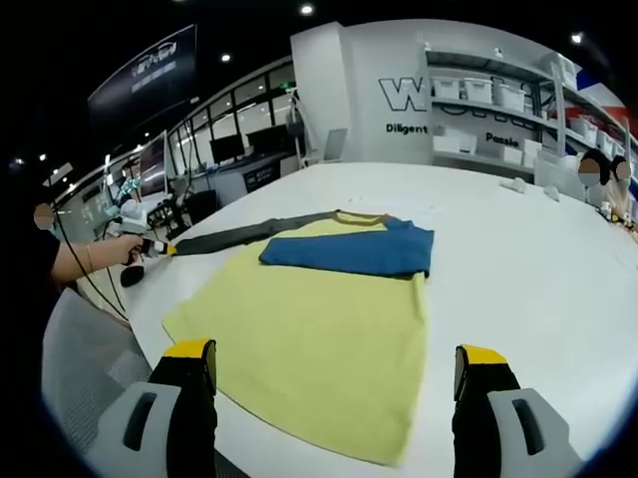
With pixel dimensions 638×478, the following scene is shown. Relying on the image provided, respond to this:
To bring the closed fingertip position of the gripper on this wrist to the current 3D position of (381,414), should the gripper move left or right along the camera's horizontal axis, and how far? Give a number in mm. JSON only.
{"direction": "right", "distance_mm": 33}

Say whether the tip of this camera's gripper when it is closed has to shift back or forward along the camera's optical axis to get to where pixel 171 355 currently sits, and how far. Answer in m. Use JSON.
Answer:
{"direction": "back", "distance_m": 0.058}

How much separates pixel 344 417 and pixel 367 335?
98 millimetres

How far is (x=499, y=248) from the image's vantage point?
309 mm

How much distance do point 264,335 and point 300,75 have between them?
295.2cm

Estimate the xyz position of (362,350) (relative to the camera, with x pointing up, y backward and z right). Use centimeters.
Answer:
(-10.7, -20.4, 3.4)

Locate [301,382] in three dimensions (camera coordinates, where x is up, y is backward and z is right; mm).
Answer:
(-133, -178, -29)

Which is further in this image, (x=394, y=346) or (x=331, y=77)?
(x=331, y=77)

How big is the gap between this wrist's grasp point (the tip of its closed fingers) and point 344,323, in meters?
0.116

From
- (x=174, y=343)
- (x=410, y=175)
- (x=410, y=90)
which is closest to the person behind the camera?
(x=174, y=343)

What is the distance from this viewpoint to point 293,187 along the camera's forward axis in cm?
78.6

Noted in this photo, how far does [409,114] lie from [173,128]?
20.093 ft

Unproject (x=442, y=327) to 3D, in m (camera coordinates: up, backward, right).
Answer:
(-0.091, -0.209, 0.130)

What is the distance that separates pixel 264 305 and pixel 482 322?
290mm

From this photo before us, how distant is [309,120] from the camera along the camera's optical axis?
2299mm

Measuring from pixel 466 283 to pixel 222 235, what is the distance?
1.768 feet

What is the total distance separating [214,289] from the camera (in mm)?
317

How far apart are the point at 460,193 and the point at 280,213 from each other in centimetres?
55.7

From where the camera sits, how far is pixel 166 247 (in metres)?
0.409

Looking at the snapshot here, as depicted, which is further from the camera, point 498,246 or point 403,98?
point 403,98

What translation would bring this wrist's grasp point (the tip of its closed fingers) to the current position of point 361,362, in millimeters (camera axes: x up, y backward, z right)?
(-60, -63, 20)

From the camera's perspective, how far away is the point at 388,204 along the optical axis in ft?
1.738

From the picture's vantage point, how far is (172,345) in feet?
0.716

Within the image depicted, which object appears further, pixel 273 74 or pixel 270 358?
pixel 273 74

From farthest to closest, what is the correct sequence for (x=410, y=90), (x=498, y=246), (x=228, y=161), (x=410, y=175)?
(x=228, y=161) > (x=410, y=90) > (x=410, y=175) > (x=498, y=246)

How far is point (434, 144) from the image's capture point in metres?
1.658

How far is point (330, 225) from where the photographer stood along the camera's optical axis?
0.446 metres
